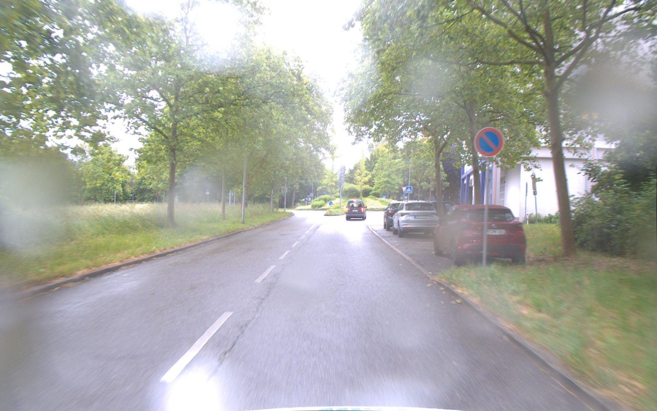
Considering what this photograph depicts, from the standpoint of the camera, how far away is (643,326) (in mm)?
5929

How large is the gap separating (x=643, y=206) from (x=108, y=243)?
52.2ft

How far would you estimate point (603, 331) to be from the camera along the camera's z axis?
19.1 ft

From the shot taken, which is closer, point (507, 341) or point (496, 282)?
point (507, 341)

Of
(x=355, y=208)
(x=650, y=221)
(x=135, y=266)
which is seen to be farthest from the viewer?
(x=355, y=208)

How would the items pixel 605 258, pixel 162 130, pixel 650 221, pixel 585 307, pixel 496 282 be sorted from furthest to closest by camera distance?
1. pixel 162 130
2. pixel 650 221
3. pixel 605 258
4. pixel 496 282
5. pixel 585 307

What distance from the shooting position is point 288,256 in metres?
16.1

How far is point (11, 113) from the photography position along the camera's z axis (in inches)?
336

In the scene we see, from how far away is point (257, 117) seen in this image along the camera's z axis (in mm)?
26769

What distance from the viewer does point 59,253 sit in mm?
12589

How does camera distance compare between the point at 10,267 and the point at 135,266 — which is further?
the point at 135,266

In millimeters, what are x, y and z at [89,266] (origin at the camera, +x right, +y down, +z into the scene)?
(-5103, 1281, 11520)

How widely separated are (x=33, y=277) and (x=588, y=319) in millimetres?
8590

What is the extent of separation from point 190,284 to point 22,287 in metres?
2.73

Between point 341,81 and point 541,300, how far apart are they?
2160cm

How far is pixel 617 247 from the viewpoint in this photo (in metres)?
16.8

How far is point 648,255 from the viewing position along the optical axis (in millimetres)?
15416

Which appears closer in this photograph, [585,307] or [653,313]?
[653,313]

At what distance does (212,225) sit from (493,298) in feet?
75.4

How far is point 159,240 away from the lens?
17.8m

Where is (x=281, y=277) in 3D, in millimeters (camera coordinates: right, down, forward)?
(-1086, 1473, 11379)

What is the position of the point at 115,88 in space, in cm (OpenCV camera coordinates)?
(-832, -411, 2106)

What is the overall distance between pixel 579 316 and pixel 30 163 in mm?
17458
